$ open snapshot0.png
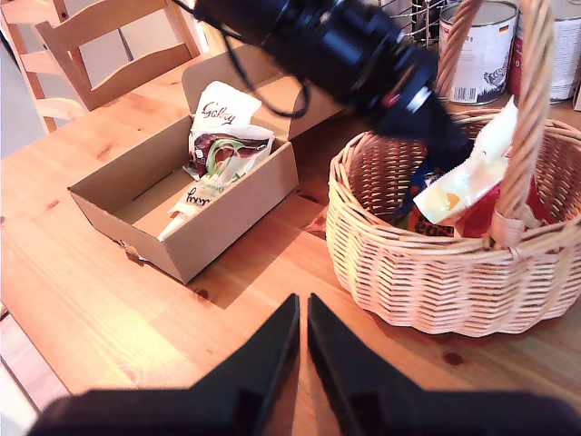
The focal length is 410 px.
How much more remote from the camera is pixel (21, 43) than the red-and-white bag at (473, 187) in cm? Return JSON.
{"estimate_cm": 86.5}
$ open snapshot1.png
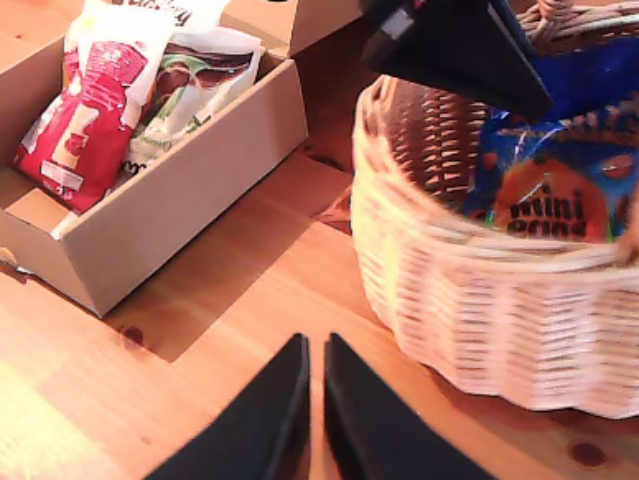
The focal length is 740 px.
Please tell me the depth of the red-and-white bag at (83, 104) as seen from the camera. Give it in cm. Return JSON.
{"estimate_cm": 50.7}
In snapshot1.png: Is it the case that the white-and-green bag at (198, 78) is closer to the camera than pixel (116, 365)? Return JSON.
{"estimate": false}
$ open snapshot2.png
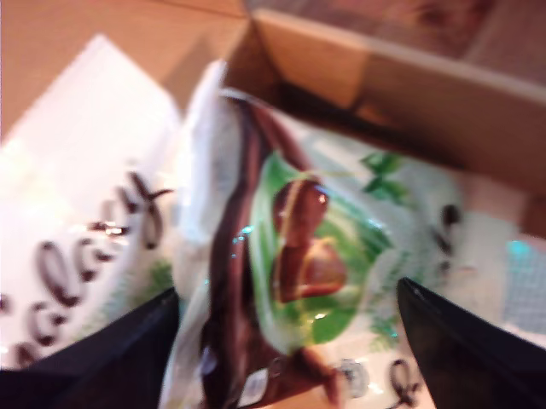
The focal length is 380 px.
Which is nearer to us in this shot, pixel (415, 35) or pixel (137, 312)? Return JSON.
{"estimate": "pixel (137, 312)"}
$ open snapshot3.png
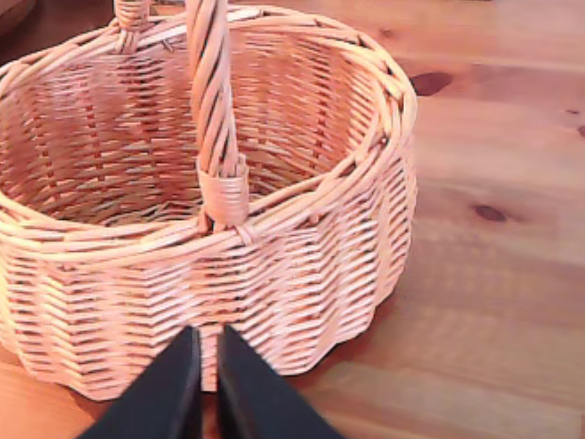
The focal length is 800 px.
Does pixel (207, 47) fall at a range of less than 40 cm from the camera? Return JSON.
{"estimate": true}
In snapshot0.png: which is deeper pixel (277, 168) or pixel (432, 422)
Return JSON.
{"estimate": "pixel (277, 168)"}
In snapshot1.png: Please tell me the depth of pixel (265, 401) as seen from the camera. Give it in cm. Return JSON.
{"estimate_cm": 10.4}
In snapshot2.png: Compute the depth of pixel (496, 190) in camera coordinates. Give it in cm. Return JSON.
{"estimate_cm": 16.6}
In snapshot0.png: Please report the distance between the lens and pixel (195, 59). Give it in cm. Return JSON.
{"estimate_cm": 98.3}
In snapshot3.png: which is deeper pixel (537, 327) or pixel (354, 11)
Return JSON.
{"estimate": "pixel (354, 11)"}
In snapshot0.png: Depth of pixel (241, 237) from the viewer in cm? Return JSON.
{"estimate_cm": 48.4}
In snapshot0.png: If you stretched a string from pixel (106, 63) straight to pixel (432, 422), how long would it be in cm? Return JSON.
{"estimate_cm": 128.4}
